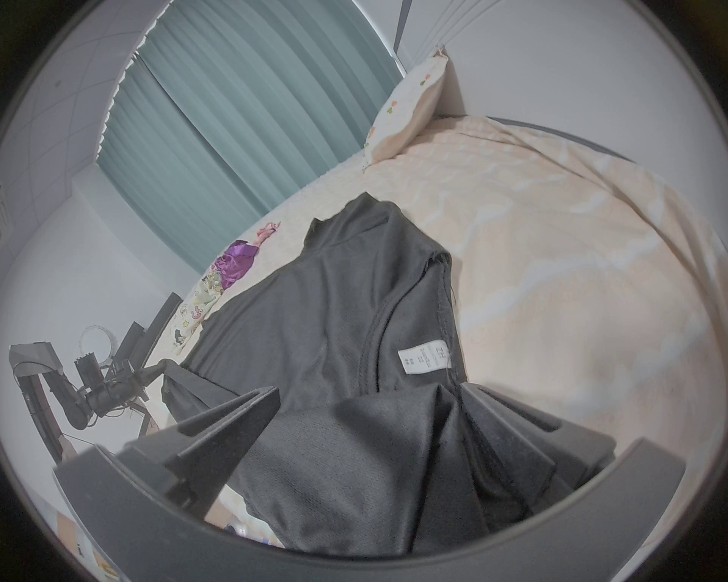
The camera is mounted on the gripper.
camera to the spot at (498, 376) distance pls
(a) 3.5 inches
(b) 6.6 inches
(a)
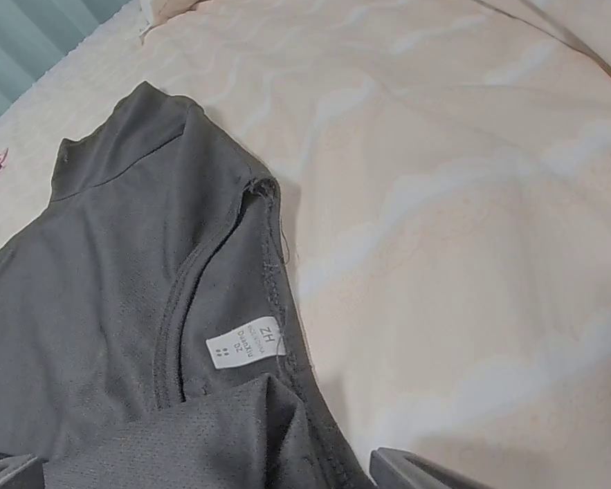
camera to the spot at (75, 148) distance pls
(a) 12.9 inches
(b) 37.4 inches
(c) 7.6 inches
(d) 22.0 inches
(a)
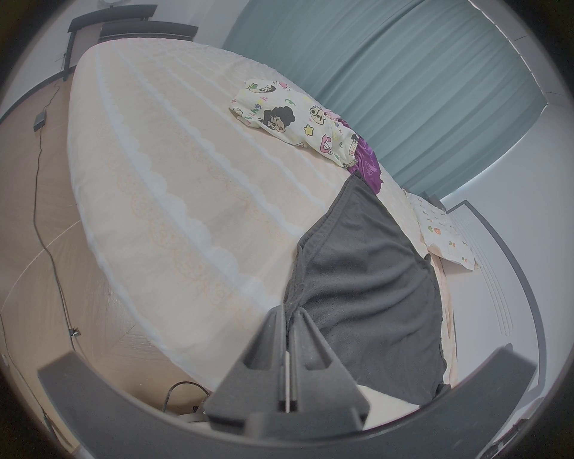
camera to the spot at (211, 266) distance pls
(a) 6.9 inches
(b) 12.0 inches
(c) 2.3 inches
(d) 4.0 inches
(d)
